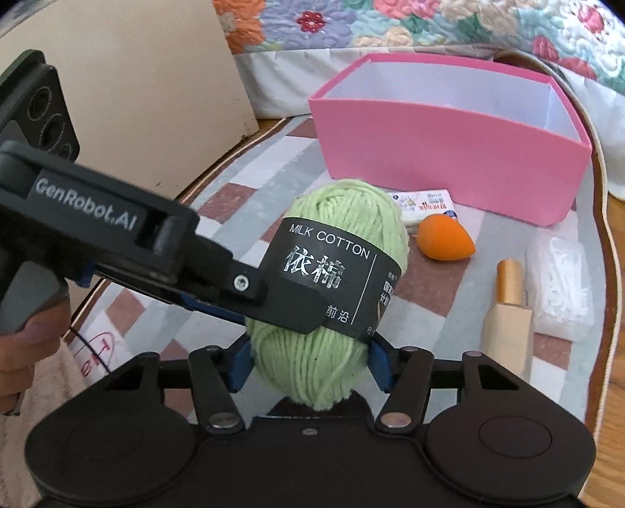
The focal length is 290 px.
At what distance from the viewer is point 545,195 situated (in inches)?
7.66

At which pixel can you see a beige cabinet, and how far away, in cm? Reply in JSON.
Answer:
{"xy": [156, 78], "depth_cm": 29.9}

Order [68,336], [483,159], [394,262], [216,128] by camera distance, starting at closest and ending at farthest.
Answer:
[394,262], [483,159], [68,336], [216,128]

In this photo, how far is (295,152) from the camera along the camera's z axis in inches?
15.90

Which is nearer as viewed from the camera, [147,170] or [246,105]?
[147,170]

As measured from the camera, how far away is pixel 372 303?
12.5 centimetres

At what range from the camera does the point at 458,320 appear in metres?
0.204

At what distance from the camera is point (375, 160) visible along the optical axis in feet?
0.914

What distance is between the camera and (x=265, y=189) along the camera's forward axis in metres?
0.360

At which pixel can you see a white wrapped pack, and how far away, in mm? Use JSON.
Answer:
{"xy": [558, 289], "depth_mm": 164}

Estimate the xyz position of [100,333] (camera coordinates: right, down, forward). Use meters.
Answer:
(-0.249, 0.074, 0.277)

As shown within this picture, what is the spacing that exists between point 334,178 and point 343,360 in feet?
0.854

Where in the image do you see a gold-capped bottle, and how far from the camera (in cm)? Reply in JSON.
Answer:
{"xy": [508, 312], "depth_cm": 16.5}

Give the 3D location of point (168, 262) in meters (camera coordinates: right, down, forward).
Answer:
(-0.035, -0.002, 0.066)

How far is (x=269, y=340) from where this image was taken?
0.403 feet

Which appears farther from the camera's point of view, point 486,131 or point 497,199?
point 497,199

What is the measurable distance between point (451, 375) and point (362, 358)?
0.051 meters

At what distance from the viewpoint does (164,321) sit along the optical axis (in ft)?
0.872

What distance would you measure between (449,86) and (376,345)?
1.291ft

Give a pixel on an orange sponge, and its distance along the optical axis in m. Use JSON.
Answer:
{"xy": [445, 242], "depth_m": 0.214}

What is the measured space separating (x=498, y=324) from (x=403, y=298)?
0.270 ft
